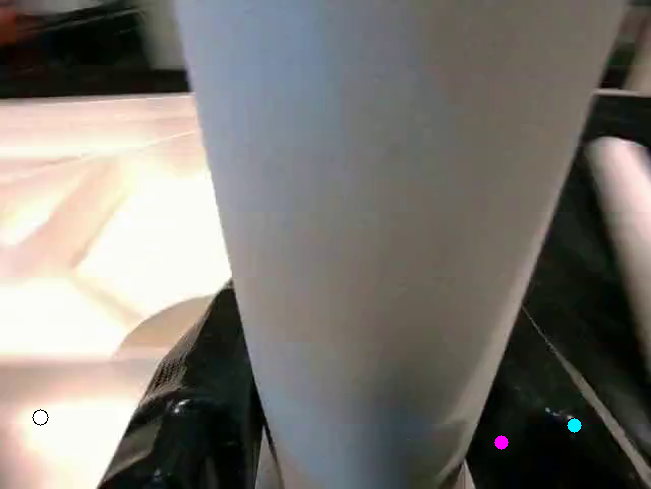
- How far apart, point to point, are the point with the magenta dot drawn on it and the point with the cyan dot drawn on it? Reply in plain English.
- The distance is about 15 millimetres.
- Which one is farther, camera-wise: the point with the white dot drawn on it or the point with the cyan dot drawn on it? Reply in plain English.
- The point with the white dot drawn on it is deeper.
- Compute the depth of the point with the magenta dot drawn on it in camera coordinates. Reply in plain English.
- Depth: 69 millimetres.
